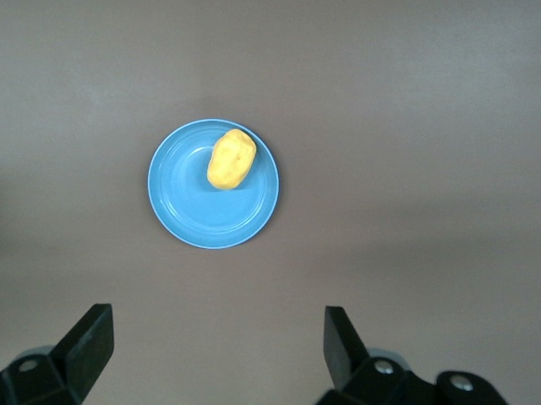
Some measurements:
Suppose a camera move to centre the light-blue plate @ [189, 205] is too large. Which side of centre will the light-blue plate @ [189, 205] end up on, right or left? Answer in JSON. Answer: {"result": "right"}
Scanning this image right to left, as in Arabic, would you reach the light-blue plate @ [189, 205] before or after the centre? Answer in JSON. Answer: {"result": "after"}
